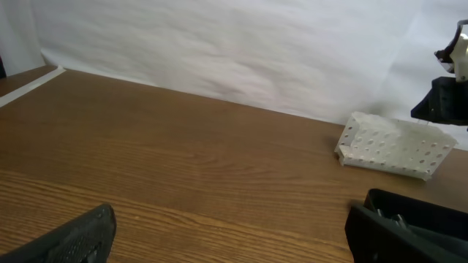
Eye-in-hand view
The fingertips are 6.8 inches off the tabletop.
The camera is 9.9 inches above the tabletop.
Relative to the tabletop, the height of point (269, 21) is 8.3 inches.
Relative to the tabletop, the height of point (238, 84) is 2.0 inches.
